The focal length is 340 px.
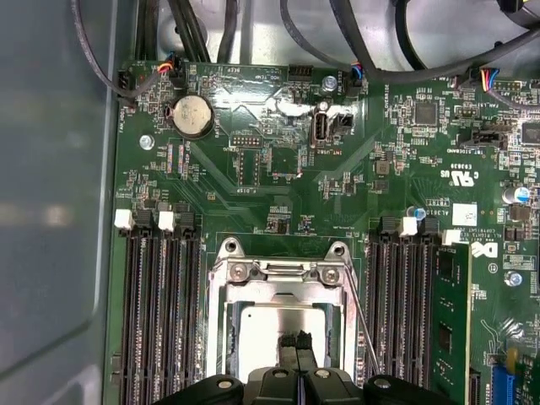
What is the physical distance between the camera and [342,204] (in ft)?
0.573

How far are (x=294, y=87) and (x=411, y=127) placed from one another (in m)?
0.066

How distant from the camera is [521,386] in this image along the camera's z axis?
0.516 feet

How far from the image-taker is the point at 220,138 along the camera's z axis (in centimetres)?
17.5

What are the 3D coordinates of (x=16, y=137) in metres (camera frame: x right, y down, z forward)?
(-0.083, -0.023, 0.109)

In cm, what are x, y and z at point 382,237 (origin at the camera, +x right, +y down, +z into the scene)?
(5.5, 1.4, 16.1)

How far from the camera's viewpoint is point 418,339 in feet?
0.556

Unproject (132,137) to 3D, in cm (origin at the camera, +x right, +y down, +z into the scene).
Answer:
(-7.2, -3.6, 17.4)

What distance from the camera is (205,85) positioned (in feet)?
0.577

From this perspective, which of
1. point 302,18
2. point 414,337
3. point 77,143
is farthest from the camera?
point 302,18

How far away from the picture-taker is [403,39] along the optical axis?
0.182 m

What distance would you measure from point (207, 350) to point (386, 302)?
3.73 inches

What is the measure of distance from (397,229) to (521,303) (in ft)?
0.268

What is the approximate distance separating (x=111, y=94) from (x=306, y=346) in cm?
15.3

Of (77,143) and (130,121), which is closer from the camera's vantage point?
(77,143)

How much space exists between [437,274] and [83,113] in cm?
18.4

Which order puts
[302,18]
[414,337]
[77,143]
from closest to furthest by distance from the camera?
[77,143] → [414,337] → [302,18]

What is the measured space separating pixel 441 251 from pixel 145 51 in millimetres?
192

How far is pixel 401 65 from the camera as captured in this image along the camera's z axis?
0.623ft

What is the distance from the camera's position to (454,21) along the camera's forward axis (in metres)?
0.193

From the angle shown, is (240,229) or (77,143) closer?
(77,143)

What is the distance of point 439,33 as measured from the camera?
7.57 inches
